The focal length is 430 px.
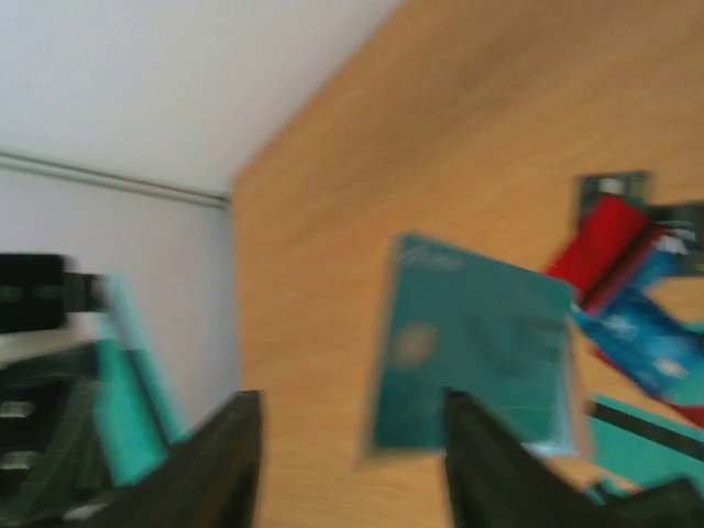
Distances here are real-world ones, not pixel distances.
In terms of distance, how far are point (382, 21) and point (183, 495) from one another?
641 mm

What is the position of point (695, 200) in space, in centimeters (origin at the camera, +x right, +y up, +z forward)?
(24.3, 4.2, 30.0)

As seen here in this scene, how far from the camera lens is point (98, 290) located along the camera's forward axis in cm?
24.1

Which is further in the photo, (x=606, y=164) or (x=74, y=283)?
(x=606, y=164)

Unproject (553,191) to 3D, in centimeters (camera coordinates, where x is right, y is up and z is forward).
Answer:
(18.1, 6.1, 38.0)

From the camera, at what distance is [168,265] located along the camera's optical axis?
2.827 feet

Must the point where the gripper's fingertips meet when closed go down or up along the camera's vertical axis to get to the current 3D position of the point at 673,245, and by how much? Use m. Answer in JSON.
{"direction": "up", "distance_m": 0.045}

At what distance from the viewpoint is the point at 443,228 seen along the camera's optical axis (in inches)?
18.49

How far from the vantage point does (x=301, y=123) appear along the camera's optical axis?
720 mm

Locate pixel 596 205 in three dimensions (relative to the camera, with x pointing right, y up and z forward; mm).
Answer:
(202, 45, 349)

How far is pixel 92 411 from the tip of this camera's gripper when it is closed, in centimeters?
11.5

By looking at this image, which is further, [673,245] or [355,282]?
[355,282]

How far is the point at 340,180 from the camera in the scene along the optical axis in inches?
24.50

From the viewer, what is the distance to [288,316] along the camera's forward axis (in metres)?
0.691

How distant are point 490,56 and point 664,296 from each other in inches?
11.24

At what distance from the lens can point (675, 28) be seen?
1.050ft

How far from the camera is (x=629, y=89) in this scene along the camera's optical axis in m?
0.340

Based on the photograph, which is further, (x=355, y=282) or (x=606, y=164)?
(x=355, y=282)

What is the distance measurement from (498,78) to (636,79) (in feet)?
0.427

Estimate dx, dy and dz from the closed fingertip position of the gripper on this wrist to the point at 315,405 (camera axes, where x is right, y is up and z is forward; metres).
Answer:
(-0.049, -0.172, 0.520)

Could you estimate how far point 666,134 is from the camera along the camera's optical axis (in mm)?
318

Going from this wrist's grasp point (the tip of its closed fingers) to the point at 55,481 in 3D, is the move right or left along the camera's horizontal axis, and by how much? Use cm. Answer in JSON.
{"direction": "left", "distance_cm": 11.3}

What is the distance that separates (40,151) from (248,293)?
1.423ft

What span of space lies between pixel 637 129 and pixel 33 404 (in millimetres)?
422

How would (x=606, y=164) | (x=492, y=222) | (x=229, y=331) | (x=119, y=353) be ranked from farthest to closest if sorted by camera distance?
(x=229, y=331) → (x=492, y=222) → (x=606, y=164) → (x=119, y=353)

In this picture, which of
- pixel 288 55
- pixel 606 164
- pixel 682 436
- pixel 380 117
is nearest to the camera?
pixel 682 436

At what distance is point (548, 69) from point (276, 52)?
1.266 feet
